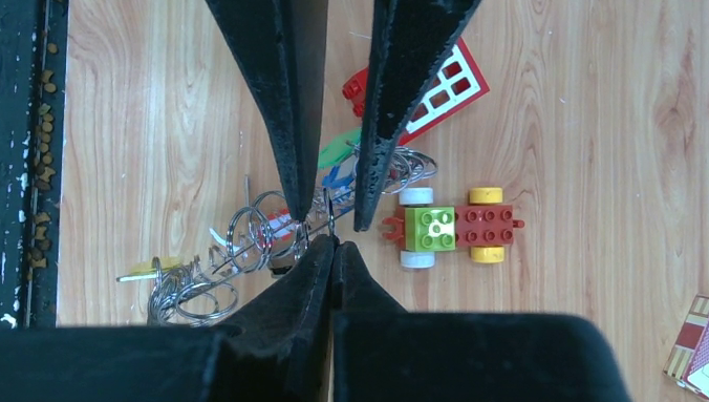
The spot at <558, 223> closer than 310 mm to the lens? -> No
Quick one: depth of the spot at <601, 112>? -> I'd say 433 mm.
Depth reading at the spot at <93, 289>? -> I'd say 306 mm.
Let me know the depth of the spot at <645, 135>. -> Estimated at 449 mm.
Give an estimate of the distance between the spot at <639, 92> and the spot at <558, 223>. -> It comes to 164 mm.
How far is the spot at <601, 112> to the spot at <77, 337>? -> Looks like 486 mm.
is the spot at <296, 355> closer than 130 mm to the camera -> Yes
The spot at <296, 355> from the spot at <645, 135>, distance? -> That's roughly 497 mm.
